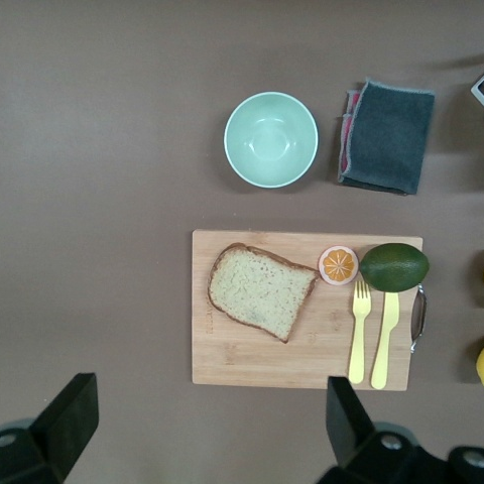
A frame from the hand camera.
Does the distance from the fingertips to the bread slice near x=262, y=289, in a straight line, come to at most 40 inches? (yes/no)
yes
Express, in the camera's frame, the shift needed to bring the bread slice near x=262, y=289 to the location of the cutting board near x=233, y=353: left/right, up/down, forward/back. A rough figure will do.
2 inches left, 4 inches down and 1 inch forward
